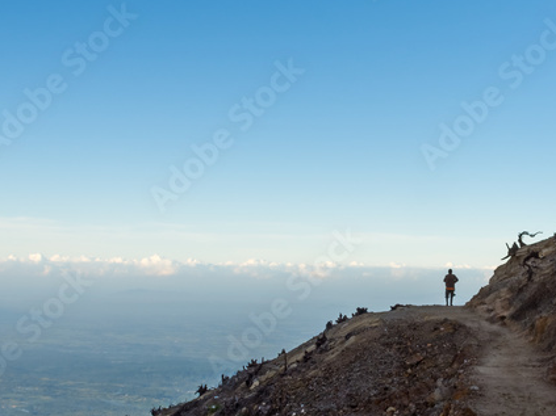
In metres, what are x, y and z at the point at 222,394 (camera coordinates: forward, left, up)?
(23.68, 1.72, -6.23)

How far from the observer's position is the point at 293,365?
2117cm

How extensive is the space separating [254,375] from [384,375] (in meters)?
7.85

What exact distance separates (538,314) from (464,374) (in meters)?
6.54

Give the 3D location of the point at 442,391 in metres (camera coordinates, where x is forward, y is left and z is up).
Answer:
(14.31, -3.56, -3.88)

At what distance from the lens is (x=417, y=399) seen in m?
14.5

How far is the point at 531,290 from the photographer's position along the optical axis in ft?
74.7

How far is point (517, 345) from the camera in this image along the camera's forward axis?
61.1 ft

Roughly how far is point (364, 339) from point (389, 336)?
75 centimetres

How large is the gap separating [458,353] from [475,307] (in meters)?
9.58

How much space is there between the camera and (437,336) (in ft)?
63.6

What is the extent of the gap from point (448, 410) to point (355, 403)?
2743 mm

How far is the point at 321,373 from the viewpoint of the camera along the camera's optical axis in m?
18.1

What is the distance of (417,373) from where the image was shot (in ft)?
54.5

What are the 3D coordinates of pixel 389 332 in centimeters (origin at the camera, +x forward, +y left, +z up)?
(2014, -344, -369)

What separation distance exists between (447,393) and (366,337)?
6.01m

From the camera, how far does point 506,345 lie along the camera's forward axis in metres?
18.7

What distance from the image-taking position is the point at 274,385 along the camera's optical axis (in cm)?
1908
